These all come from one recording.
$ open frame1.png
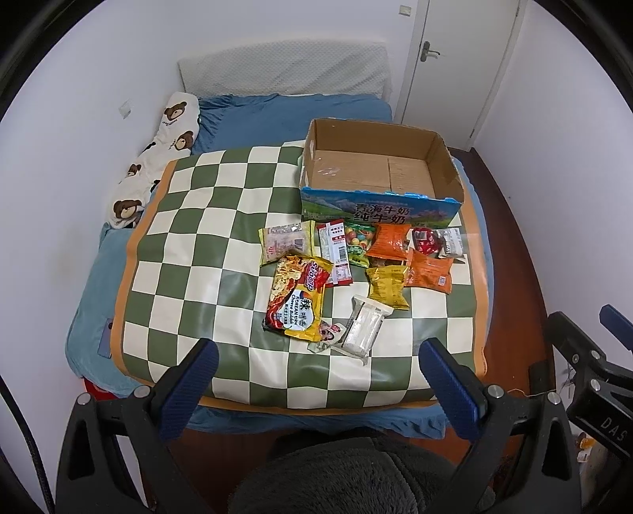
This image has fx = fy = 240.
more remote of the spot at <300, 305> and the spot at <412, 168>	spot at <412, 168>
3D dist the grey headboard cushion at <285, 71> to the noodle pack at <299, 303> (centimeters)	151.1
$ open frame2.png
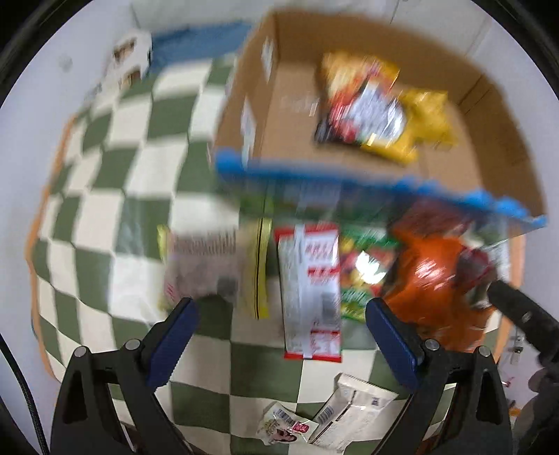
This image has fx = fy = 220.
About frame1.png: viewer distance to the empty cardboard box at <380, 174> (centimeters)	51.4
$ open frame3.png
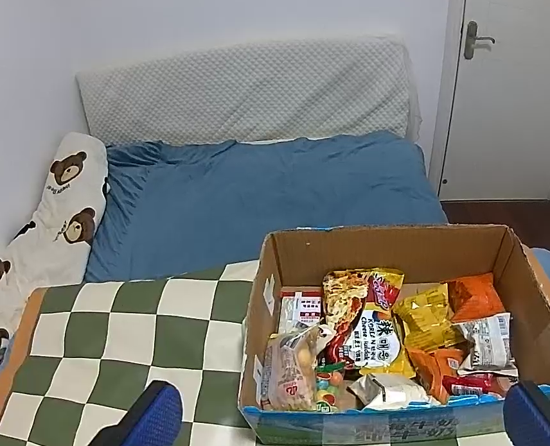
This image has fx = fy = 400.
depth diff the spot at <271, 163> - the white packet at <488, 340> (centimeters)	120.0
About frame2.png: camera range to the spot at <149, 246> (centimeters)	19.6
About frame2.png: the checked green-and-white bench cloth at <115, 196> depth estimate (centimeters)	20.2
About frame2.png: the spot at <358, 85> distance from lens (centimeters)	19.0
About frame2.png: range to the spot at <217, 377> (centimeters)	18.2
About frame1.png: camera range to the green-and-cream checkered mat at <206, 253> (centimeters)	41.6
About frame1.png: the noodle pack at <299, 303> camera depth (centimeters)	37.6
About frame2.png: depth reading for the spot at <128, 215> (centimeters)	20.0
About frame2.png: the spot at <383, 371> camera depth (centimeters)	17.7
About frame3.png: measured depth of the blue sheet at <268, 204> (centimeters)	138.9
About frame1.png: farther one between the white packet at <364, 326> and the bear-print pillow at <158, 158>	bear-print pillow
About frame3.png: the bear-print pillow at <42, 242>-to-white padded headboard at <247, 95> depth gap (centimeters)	50.4
